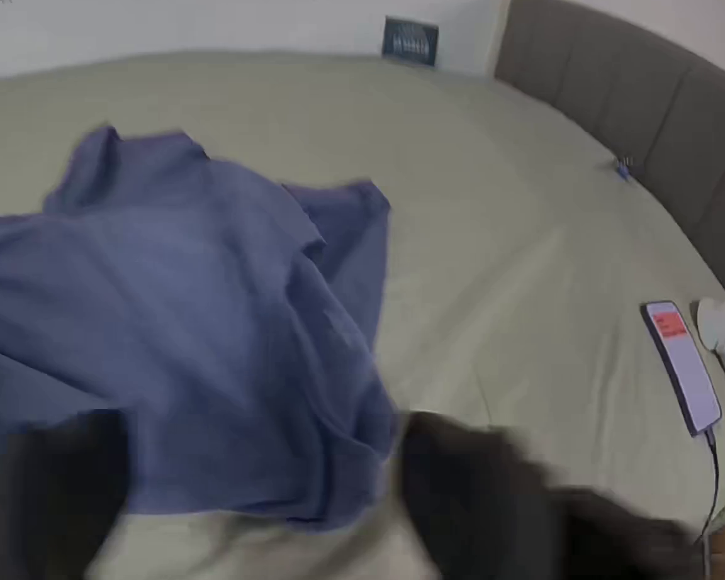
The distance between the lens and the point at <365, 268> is 11.0in.
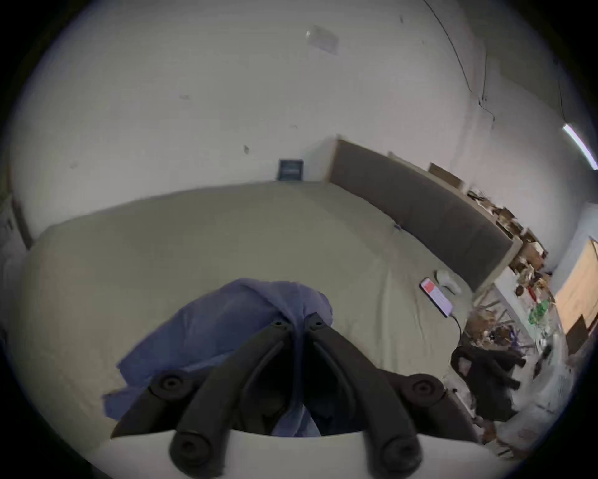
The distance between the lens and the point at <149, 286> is 12.5in.
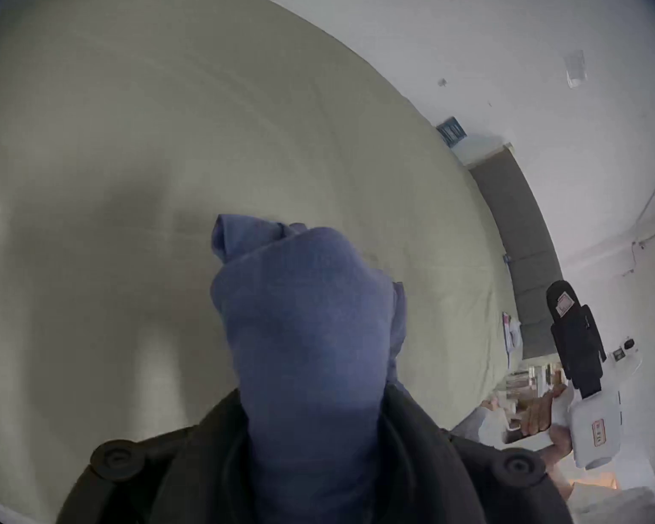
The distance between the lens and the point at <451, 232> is 21.5in.
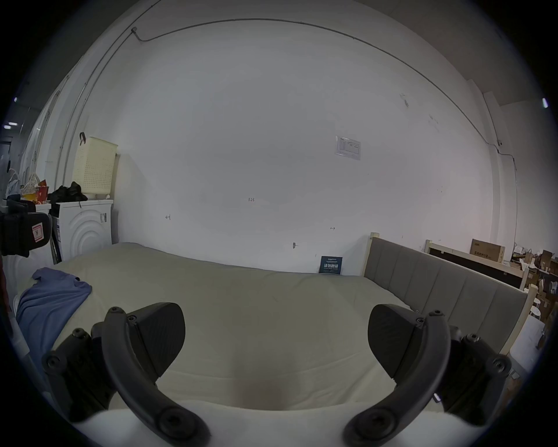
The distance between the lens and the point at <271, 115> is 40.9in.
